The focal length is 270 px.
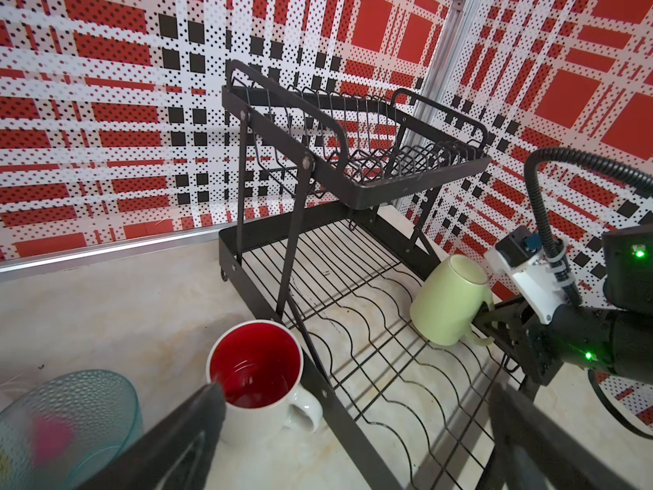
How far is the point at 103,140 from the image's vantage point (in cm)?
39.3

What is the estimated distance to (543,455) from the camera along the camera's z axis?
0.06m

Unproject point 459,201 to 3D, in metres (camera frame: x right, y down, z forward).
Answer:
(0.321, -0.097, 0.631)

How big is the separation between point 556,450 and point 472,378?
37.7 cm

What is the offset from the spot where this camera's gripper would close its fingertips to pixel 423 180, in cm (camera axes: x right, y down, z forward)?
(7.8, -10.4, 14.3)

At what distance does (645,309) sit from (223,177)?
1.867 ft

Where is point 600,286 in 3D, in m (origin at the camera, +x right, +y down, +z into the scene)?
(0.487, 0.070, 0.440)

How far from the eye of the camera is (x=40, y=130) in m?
0.36

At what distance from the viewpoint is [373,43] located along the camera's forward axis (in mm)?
493

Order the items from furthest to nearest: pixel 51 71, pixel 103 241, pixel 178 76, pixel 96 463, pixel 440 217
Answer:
pixel 440 217 > pixel 103 241 > pixel 178 76 > pixel 51 71 > pixel 96 463

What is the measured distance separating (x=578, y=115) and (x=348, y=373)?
21.21 inches

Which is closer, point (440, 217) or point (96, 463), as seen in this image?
point (96, 463)

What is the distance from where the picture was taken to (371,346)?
1.263 ft

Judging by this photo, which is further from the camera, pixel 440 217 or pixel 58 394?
pixel 440 217

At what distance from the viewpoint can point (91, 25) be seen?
323mm

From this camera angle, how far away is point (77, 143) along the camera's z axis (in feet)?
1.25

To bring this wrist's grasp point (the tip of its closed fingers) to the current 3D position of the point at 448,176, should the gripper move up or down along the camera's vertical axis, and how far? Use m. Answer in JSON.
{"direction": "up", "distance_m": 0.115}

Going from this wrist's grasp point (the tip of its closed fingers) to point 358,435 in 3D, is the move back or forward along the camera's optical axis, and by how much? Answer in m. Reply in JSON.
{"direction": "forward", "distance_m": 0.163}

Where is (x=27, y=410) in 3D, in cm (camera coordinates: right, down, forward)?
(-19.7, 10.3, 20.5)

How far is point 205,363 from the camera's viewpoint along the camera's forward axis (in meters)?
0.33

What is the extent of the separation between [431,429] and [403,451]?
46 millimetres

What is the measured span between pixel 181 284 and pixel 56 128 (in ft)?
0.73

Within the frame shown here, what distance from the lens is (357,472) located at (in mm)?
279

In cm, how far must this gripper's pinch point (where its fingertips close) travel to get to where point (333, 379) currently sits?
27.1

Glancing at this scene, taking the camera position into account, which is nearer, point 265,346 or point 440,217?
point 265,346

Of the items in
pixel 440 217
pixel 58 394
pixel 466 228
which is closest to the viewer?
pixel 58 394

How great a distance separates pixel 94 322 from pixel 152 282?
0.237 feet
